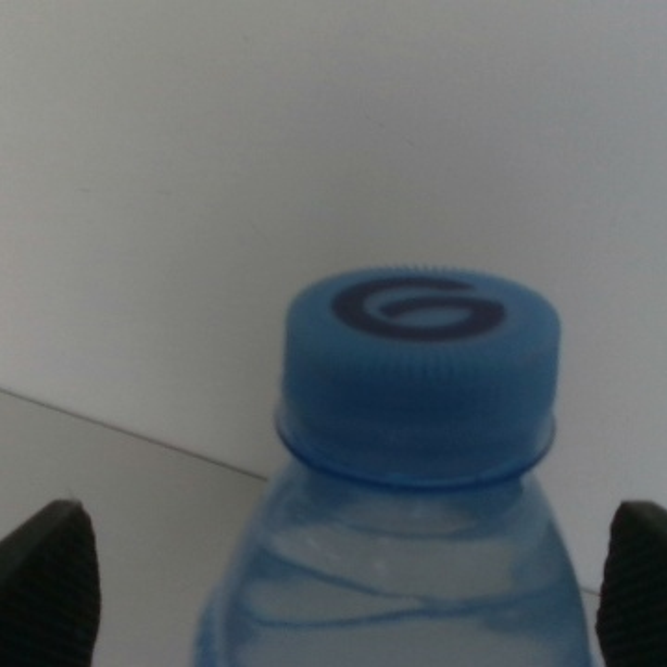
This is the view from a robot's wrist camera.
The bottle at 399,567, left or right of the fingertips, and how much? right: 27mm
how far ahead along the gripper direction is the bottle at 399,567 166mm
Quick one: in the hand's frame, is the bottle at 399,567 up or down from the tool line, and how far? down: 118mm
